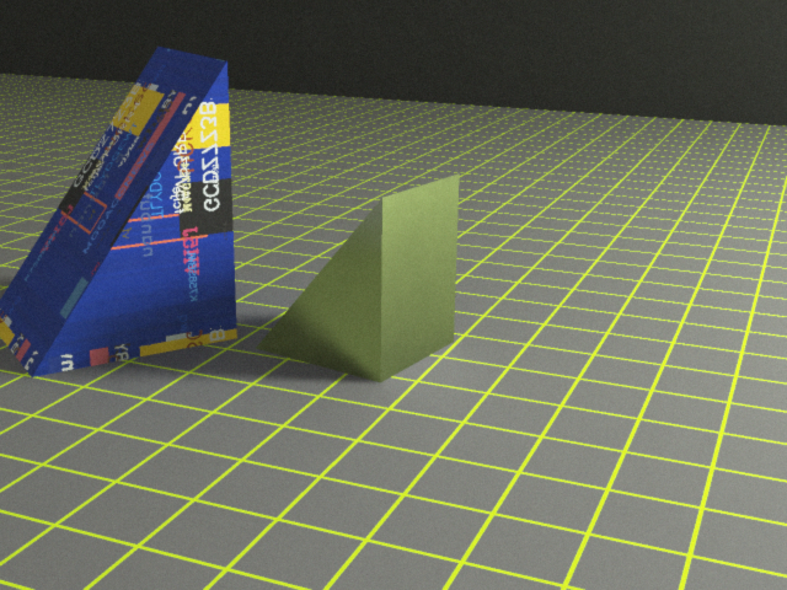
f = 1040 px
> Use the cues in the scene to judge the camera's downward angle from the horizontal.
18°
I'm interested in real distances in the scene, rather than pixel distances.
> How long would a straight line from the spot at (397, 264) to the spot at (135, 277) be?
3.2 in
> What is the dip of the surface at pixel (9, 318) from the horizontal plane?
54°
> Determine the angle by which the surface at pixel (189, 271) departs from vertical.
0°
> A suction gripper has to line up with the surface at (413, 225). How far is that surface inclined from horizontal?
90°
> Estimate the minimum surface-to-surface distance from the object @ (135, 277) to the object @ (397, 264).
0.4 in
